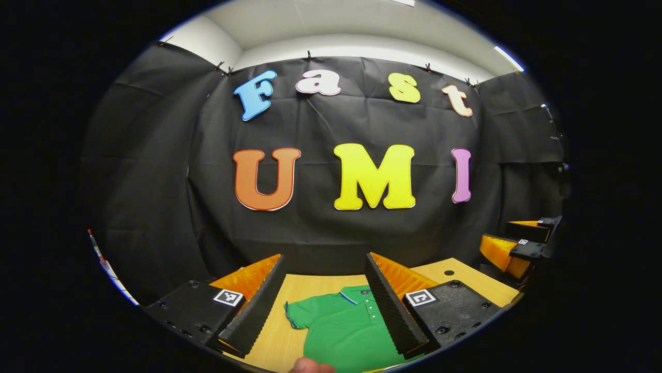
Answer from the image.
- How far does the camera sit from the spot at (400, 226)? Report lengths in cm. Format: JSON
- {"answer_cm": 29.8}
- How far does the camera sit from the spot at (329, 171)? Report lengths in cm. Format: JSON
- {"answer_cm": 30.5}
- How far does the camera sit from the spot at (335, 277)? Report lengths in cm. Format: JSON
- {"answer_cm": 28.6}
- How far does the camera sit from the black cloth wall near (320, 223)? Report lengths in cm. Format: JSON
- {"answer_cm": 29.8}
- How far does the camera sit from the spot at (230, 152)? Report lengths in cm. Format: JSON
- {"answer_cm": 30.2}
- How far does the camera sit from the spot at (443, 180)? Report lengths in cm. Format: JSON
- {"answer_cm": 29.9}
